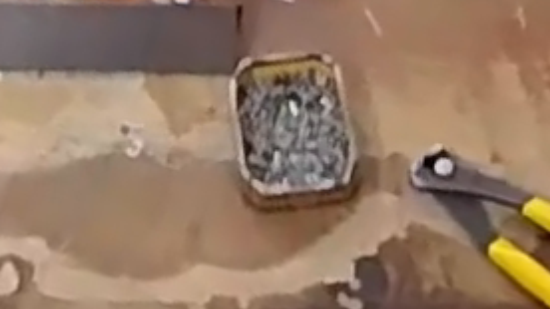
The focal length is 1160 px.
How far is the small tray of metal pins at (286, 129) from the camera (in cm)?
60.8
